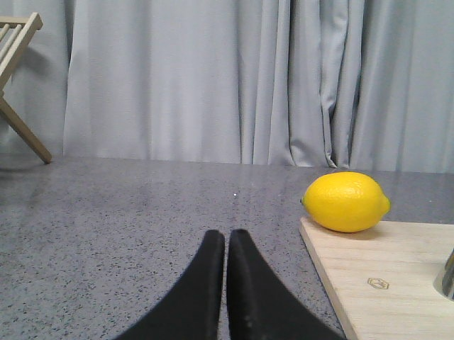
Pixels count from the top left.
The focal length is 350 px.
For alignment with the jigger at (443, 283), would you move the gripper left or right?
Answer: I'm going with right.
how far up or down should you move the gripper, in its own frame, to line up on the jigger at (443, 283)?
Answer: Move the gripper 131 millimeters down.
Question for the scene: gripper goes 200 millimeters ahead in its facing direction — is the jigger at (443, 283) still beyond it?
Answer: no
